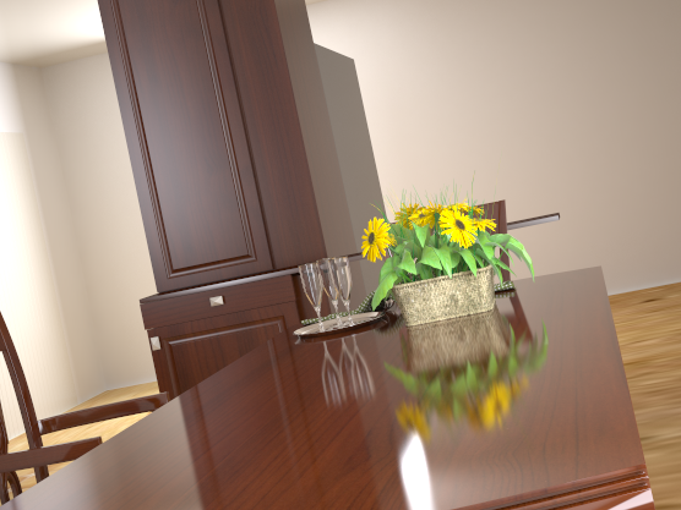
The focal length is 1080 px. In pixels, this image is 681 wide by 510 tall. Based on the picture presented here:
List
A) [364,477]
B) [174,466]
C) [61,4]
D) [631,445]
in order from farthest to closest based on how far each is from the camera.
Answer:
[61,4] → [174,466] → [364,477] → [631,445]

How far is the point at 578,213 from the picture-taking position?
7445mm

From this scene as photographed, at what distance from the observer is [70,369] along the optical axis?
7.83m

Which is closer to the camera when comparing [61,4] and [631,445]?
[631,445]

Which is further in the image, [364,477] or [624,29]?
[624,29]

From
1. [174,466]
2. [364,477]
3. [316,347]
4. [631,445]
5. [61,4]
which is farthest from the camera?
[61,4]

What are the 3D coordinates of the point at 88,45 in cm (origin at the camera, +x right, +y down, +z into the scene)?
(-177, -148, 766)

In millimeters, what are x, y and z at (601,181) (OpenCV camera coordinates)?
(1813, -506, 7389)

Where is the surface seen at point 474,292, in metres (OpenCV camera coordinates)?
(0.26, 0.07, 2.07)

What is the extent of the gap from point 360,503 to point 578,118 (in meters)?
6.70

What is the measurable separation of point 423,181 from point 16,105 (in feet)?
9.55

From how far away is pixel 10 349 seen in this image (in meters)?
2.45

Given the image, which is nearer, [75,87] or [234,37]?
[234,37]

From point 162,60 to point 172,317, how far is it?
105 cm

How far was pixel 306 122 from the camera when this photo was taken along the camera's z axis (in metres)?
4.49

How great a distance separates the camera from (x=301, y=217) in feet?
14.5

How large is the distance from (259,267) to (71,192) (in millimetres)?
4176

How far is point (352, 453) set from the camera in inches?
46.5

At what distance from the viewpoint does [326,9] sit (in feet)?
25.2

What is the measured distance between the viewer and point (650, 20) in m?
7.21

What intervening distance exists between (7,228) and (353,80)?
2.91 m

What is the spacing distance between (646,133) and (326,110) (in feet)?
10.6

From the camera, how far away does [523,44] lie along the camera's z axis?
7412 mm
